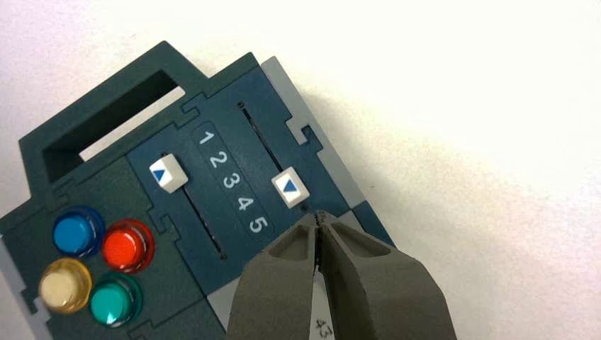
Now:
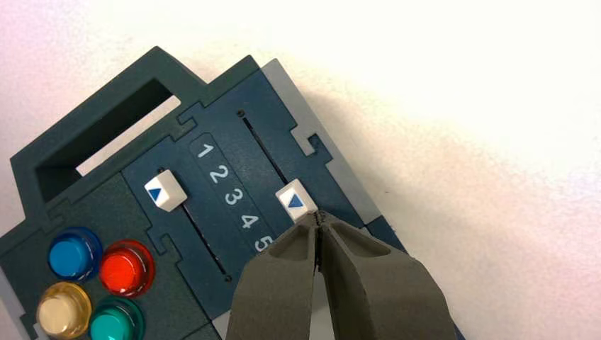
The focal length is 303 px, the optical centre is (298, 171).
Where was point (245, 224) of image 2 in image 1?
[241, 206]
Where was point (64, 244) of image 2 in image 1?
[69, 222]
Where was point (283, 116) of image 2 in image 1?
[279, 108]
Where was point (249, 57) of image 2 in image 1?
[249, 53]
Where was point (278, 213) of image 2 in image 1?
[272, 197]
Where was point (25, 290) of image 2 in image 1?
[27, 266]
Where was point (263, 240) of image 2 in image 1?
[257, 221]
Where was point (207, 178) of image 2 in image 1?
[207, 162]
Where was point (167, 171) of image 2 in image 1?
[170, 154]
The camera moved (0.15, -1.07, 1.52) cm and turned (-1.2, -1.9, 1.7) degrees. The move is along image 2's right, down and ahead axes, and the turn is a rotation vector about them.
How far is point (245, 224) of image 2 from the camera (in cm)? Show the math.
In image 1: (241, 206)
Lens distortion: small
Corrected for the turn = (241, 206) rotated by (1.2, 1.9, -1.7) degrees = (252, 201)
Parallax in y = 201 − 224 = -23 px
Pixels from centre = 201 − 171 = 30 px
Depth = (focal length × move down − pixels from centre × move ahead) ÷ parallax = (303 × (-1.07) − 30 × 1.52) ÷ (-23) = (-324.21 − 45.6) ÷ (-23) = -369.81 ÷ (-23) = 16.1 cm
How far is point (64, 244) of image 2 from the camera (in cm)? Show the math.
In image 1: (69, 222)
Lens distortion: small
Corrected for the turn = (69, 222) rotated by (1.2, 1.9, -1.7) degrees = (87, 221)
Parallax in x = 87 − 64 = 23 px
Pixels from centre = 87 − 298 = -211 px
Depth = (focal length × move right − pixels from centre × move ahead) ÷ parallax = (303 × 0.15 − (-211) × 1.52) ÷ 23 = (45.45 − (-320.72)) ÷ 23 = 366.17 ÷ 23 = 15.9 cm
